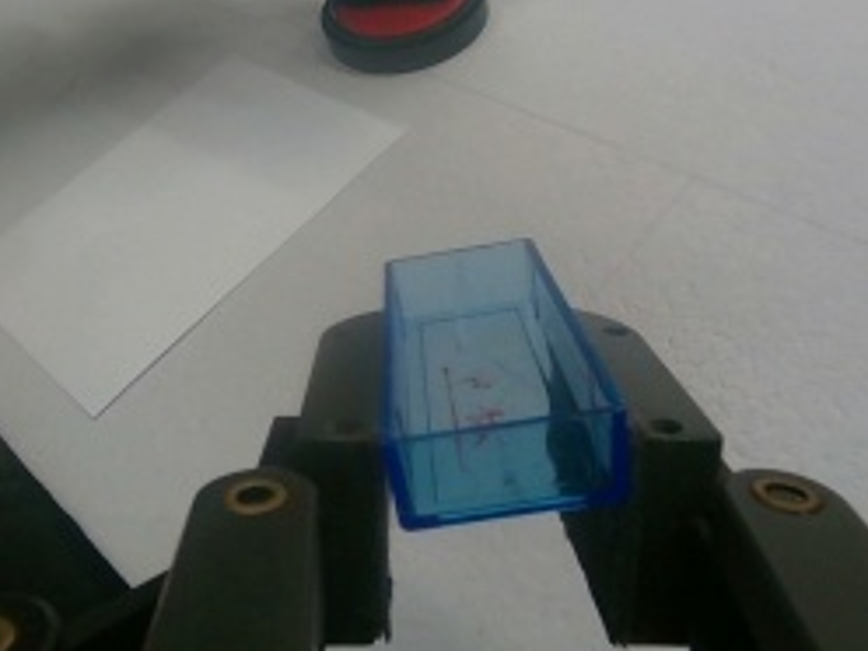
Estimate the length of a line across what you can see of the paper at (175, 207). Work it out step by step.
Real size ≈ 14.3 cm
Edge pixels: (26, 347), (303, 89)
Size in the image = sqrt((303 - 26)^2 + (347 - 89)^2) = 379 px
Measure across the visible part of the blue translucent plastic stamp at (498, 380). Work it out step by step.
Real size ≈ 2.4 cm
Edge pixels: (385, 394), (604, 368)
Size in the image = sqrt((604 - 385)^2 + (394 - 368)^2) = 221 px
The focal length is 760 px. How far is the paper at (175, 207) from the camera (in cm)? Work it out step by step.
Depth = focal length * real size / size in the image = 760 * 14.3 / 379 = 28.7 cm
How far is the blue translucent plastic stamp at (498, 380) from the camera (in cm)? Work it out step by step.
Depth = focal length * real size / size in the image = 760 * 2.4 / 221 = 8.3 cm
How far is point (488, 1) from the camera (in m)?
0.317
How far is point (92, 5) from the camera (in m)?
0.386
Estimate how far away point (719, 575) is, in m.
0.070
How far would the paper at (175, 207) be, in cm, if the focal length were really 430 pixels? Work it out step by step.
Depth = focal length * real size / size in the image = 430 * 14.3 / 379 = 16.2 cm
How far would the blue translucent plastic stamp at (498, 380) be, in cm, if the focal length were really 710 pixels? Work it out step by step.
Depth = focal length * real size / size in the image = 710 * 2.4 / 221 = 7.7 cm
